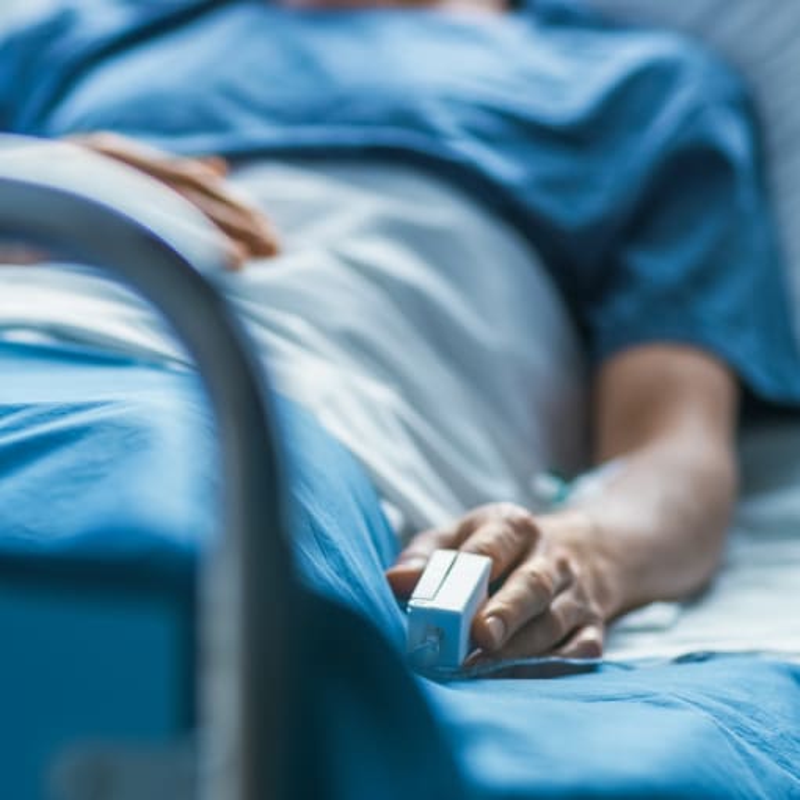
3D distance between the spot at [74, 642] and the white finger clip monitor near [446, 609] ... 0.218 metres
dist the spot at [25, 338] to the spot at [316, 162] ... 0.354 metres
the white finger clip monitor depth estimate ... 0.917 metres
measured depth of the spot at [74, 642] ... 0.739 metres
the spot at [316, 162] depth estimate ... 1.359 metres
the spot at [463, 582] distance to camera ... 0.938 metres
